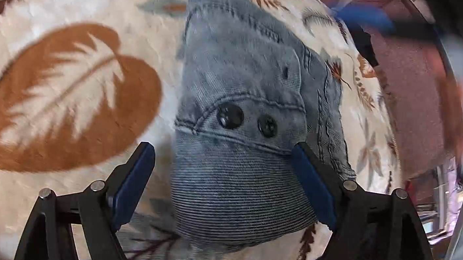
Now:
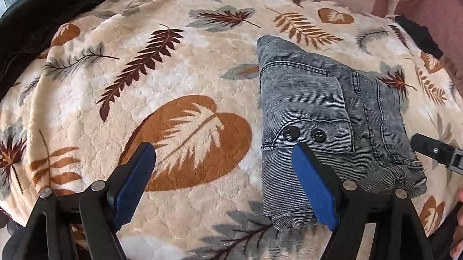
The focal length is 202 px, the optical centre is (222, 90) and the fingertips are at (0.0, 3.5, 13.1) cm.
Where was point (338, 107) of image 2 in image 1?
[292, 87]
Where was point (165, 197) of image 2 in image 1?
[35, 183]
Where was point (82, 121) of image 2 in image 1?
out of view
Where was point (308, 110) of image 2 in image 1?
[256, 84]
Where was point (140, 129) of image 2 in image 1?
[12, 67]
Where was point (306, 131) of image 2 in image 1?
[252, 116]
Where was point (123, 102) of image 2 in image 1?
[4, 23]
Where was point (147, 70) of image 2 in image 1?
out of view
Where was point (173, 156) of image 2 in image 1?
[46, 115]
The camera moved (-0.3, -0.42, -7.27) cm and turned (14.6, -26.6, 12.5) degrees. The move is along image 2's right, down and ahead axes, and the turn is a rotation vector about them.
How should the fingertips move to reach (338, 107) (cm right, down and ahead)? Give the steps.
In image 1: (292, 87)
Lens distortion: too large to triangulate
Depth by eye ≈ 17.8 cm
Right of the camera ≈ 11.6 cm
Down from the camera ≈ 1.6 cm
From the fingertips = (right, down, depth) − fingertips = (11.6, 1.6, 17.8) − (0.0, 3.5, 13.1) = (11.6, -1.9, 4.7) cm
Between the fingers? no
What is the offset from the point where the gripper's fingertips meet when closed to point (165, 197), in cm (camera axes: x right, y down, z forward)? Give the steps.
In image 1: (35, 183)
Lens distortion: too large to triangulate
Depth by eye ≈ 16.3 cm
Right of the camera ≈ -5.3 cm
Down from the camera ≈ 9.9 cm
From the fingertips = (right, down, depth) − fingertips = (-5.3, 9.9, 16.3) − (0.0, 3.5, 13.1) = (-5.3, 6.4, 3.2) cm
Between the fingers? no
